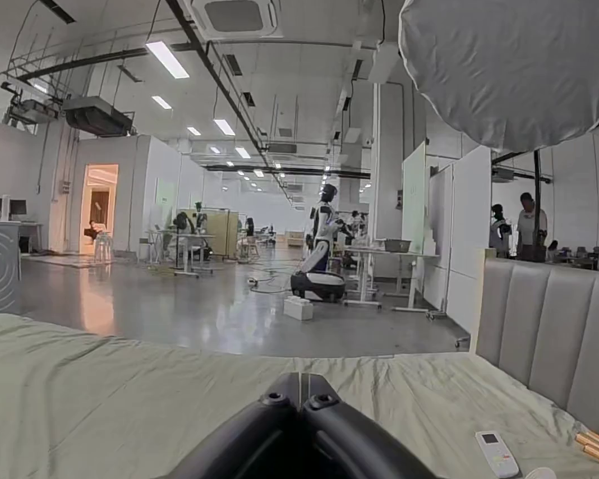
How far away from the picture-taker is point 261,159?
7617 millimetres

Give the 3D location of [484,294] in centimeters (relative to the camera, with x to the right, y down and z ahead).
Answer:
(62.9, 18.5, 95.4)

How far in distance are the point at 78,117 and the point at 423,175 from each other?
22.399 ft

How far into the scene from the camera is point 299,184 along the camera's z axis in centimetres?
728.9

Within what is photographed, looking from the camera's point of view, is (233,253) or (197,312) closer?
(197,312)

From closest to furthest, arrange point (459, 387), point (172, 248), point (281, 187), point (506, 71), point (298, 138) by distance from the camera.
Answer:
point (459, 387) < point (506, 71) < point (172, 248) < point (281, 187) < point (298, 138)

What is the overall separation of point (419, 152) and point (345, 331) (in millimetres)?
2533

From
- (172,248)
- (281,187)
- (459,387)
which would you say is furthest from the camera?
(281,187)

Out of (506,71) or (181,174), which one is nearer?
(506,71)

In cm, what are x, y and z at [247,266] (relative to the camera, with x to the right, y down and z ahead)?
(-110.4, 56.6, 669.3)

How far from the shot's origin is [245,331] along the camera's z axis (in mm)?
2723

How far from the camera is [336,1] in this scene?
4.46 meters

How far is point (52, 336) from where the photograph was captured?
850mm

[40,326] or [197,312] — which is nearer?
[40,326]

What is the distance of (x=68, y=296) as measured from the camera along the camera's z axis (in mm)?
3153

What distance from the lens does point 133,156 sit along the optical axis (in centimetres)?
660.6

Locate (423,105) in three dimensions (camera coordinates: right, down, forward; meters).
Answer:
(2.531, -2.763, 5.852)

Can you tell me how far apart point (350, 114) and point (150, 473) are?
24.824 ft

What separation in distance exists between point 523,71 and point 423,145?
308.7cm

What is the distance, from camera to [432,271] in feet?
12.44

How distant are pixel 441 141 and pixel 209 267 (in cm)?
560.3

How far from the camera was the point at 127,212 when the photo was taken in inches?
258.19

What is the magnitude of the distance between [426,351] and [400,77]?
5607 millimetres
